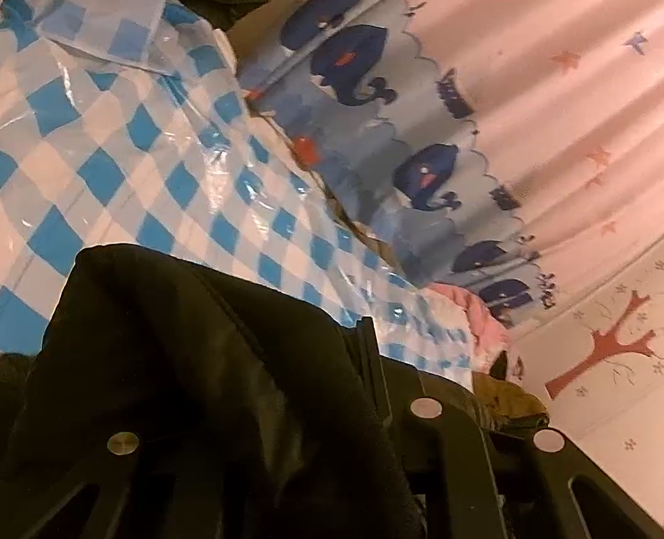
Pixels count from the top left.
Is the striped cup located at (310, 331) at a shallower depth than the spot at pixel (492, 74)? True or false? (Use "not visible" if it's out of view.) not visible
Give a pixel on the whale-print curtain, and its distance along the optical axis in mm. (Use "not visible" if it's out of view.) (463, 97), 996 mm
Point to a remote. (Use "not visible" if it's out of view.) not visible
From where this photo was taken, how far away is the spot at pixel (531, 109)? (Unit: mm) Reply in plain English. Around 1035 mm.
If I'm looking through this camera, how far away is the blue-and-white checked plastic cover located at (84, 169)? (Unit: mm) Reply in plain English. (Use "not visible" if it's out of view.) The depth is 382 mm.
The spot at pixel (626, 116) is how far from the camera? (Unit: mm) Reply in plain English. That's 1074 mm.
